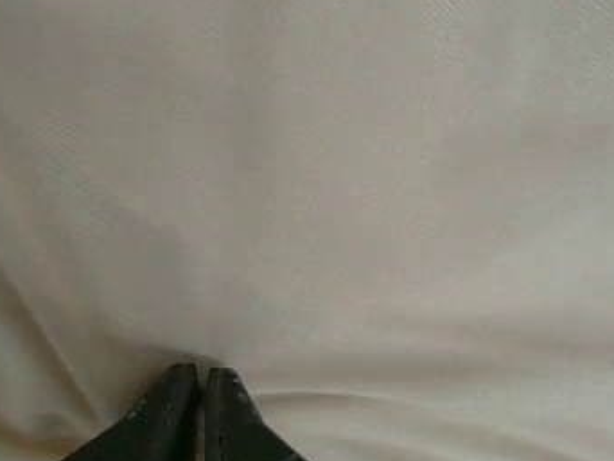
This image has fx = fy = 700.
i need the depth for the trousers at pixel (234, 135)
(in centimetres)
approx. 14.0 centimetres

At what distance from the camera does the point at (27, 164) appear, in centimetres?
approx. 13.1 centimetres

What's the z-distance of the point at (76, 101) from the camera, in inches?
approx. 5.2 inches

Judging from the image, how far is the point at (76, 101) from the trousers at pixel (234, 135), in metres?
approx. 0.031 metres

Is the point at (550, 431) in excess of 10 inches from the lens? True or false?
false

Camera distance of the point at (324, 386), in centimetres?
approx. 15.9 centimetres

